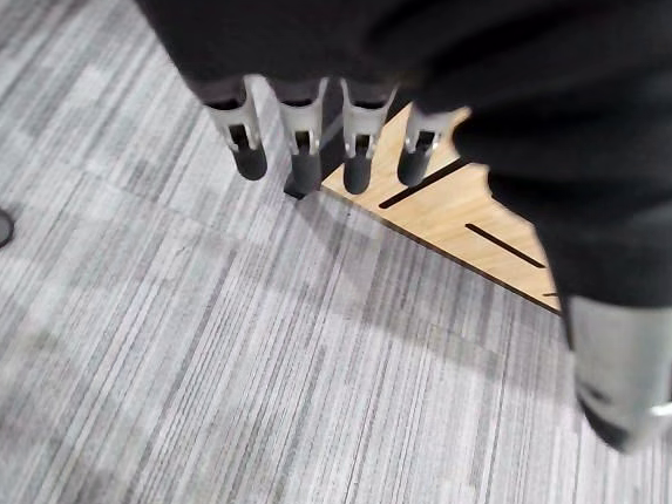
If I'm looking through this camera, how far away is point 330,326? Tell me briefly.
Estimated at 0.763 m.
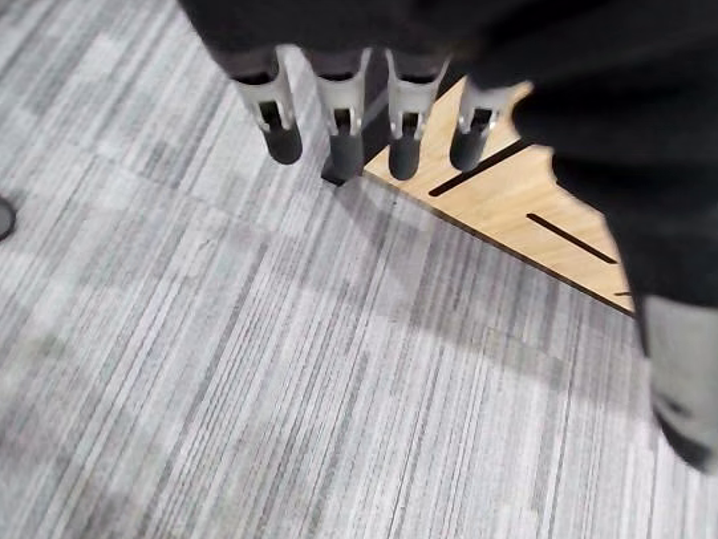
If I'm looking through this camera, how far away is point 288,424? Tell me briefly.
Estimated at 0.704 m.
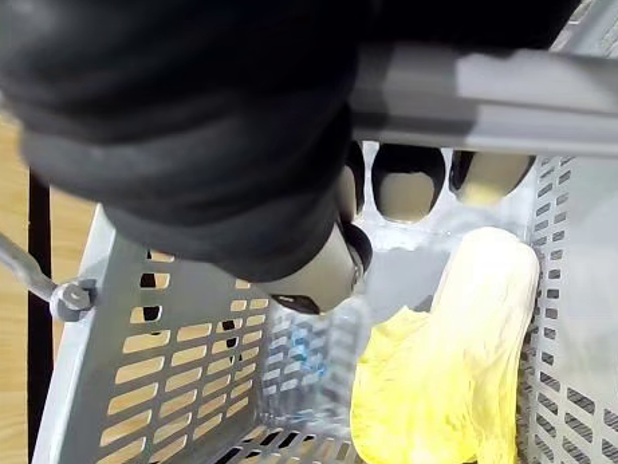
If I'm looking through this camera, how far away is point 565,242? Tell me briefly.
Estimated at 0.232 m.
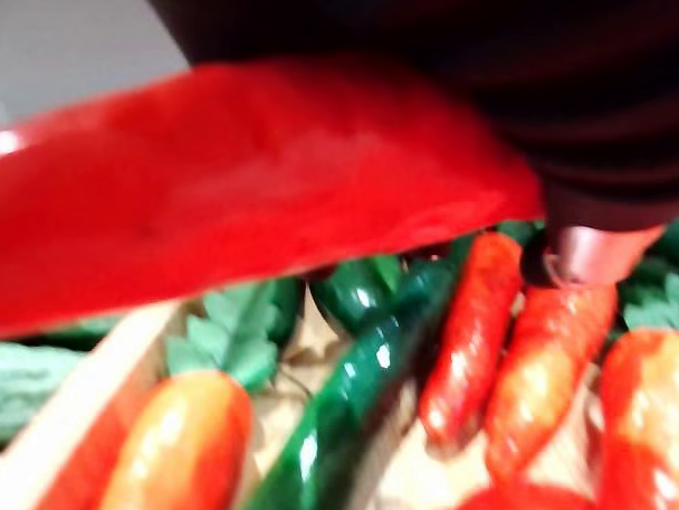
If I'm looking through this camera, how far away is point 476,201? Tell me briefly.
Estimated at 0.067 m.
